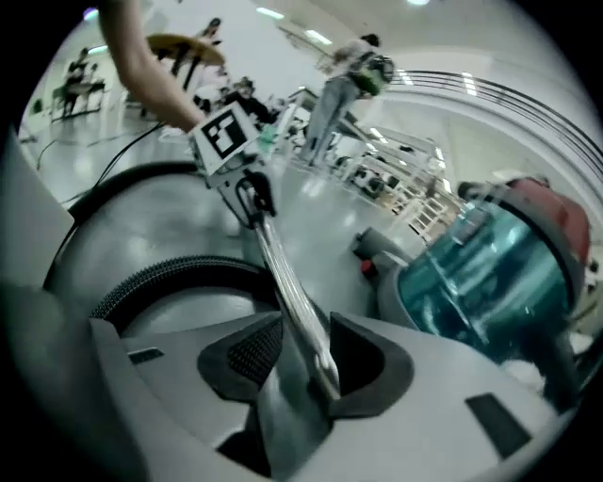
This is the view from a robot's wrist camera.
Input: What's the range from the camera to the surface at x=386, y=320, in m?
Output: 0.204m
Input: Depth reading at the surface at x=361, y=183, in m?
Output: 2.824m
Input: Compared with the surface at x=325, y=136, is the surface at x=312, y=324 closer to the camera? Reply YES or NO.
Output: YES
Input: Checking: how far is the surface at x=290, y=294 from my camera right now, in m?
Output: 0.184m
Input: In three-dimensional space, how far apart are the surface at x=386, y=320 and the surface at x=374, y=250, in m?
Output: 0.246m
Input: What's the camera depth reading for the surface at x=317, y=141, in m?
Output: 1.386m
